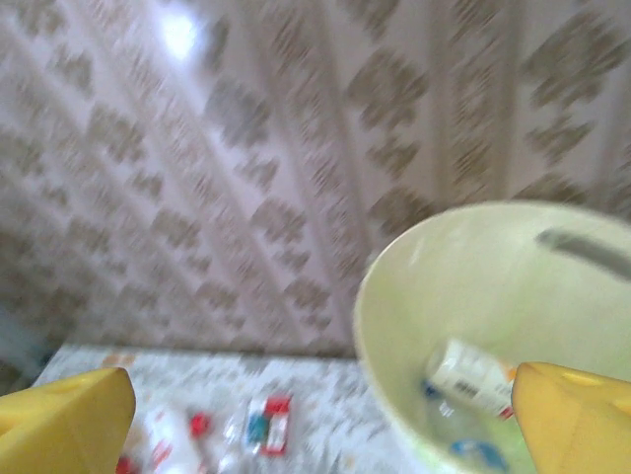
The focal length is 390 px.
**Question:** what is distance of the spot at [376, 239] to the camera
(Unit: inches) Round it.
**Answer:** about 18 inches

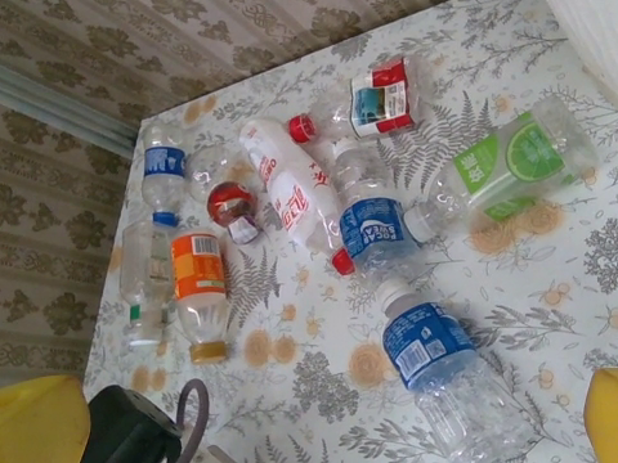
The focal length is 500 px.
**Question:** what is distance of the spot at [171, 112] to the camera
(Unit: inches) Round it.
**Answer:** about 33 inches

